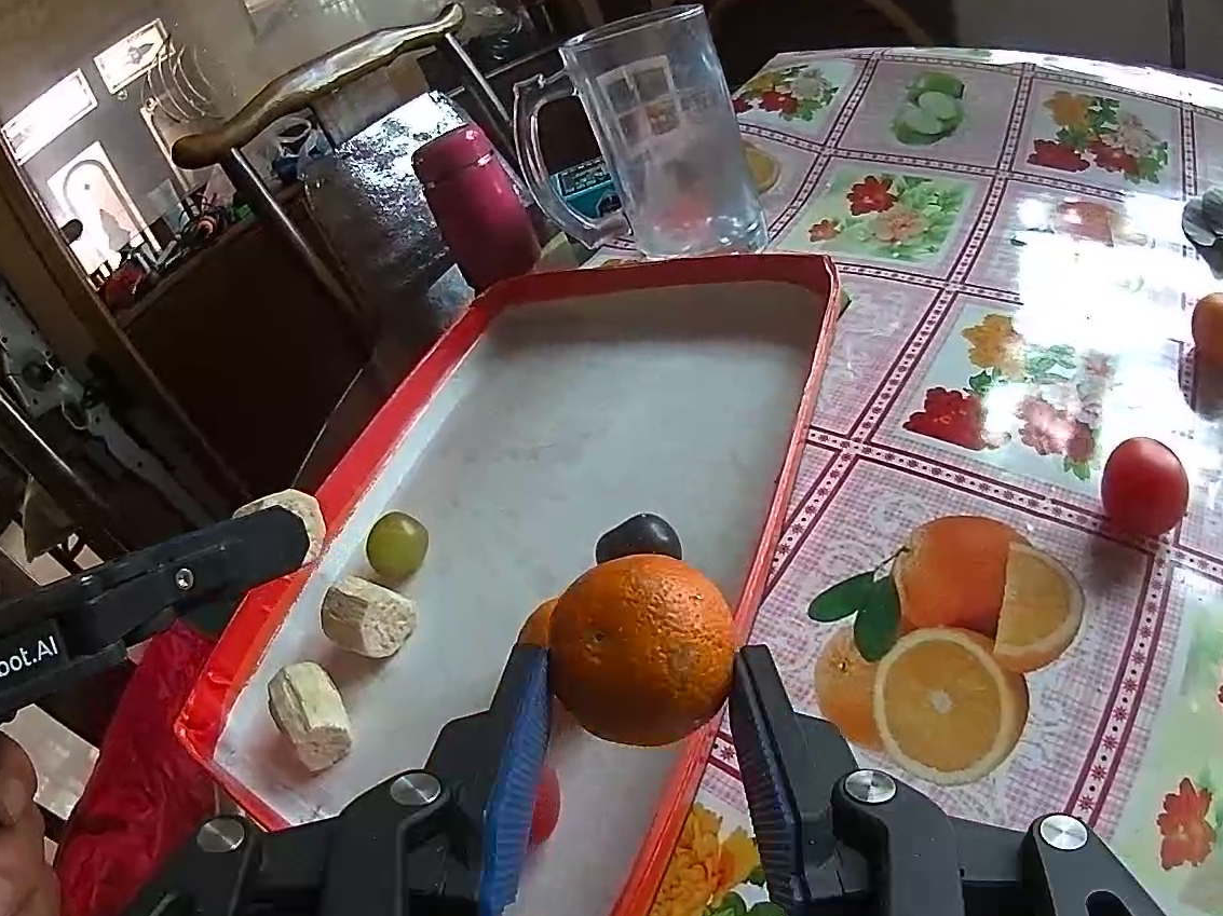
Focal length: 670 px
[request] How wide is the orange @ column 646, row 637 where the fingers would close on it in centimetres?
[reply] Close to 3.3cm.
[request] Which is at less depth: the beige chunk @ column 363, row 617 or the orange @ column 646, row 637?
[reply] The orange sits closer.
